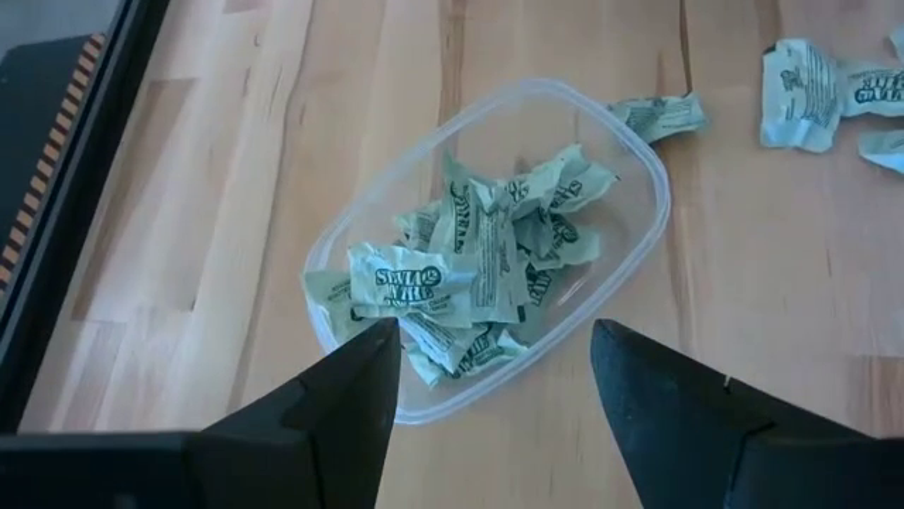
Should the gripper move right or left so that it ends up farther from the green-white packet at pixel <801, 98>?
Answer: Left
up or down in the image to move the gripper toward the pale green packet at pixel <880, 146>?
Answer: Up
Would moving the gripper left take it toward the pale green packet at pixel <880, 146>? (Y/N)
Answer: N
